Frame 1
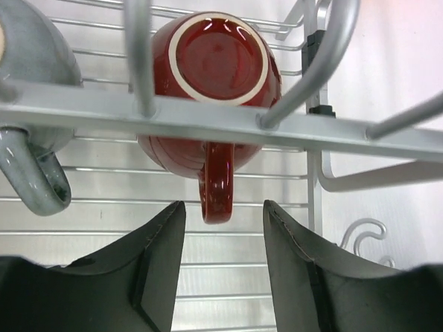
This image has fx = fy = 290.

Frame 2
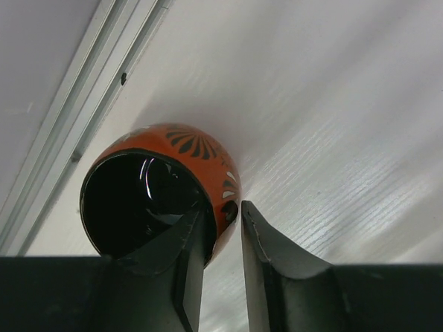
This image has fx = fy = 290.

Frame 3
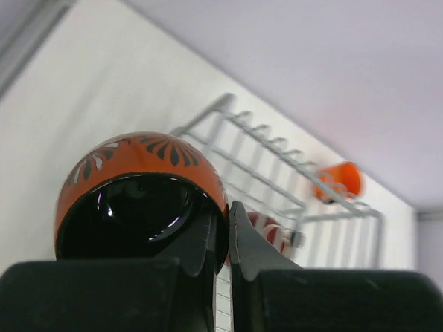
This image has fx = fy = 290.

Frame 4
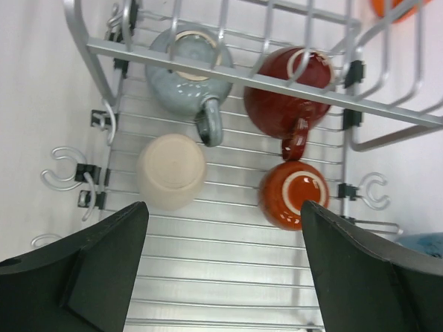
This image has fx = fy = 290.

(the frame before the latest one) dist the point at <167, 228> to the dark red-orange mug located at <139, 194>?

approx. 2.5 centimetres

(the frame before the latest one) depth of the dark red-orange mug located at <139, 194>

approx. 15.4 centimetres

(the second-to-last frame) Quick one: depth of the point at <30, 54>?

approx. 45.3 centimetres

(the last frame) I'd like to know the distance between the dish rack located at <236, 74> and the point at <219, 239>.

approx. 24.2 centimetres

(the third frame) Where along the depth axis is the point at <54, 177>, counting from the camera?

approx. 42.6 centimetres

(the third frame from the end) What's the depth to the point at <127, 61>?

approx. 17.8 centimetres

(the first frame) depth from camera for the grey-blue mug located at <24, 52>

approx. 13.9 centimetres

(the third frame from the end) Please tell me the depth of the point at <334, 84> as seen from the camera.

approx. 14.9 centimetres

